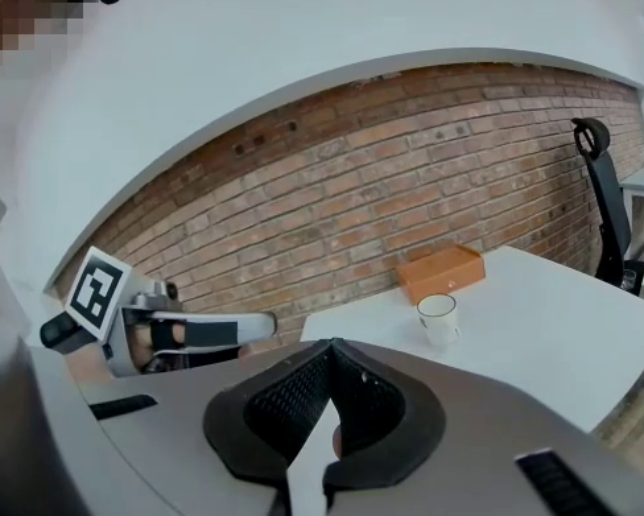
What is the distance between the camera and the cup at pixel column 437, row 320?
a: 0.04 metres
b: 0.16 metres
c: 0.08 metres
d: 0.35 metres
d: 0.35 metres

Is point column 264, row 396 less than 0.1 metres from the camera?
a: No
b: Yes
b: Yes

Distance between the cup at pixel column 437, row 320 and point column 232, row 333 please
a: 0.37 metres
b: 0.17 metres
a: 0.37 metres

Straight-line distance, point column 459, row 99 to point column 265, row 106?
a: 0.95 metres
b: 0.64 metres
b: 0.64 metres

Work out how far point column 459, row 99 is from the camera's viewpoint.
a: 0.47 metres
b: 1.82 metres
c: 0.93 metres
a: 0.47 metres

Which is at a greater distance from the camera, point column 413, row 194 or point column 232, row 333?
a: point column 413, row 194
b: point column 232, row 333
a: point column 413, row 194

